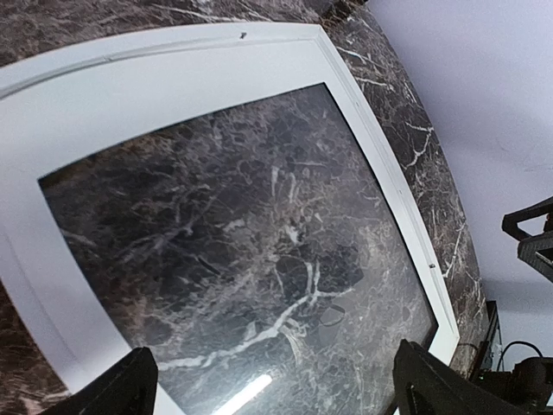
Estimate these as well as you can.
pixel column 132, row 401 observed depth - 0.075 m
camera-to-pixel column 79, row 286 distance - 0.125 m
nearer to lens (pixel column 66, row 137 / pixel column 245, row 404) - Pixel column 66, row 137
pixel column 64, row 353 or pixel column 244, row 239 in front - Pixel column 64, row 353
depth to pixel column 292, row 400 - 0.179 m
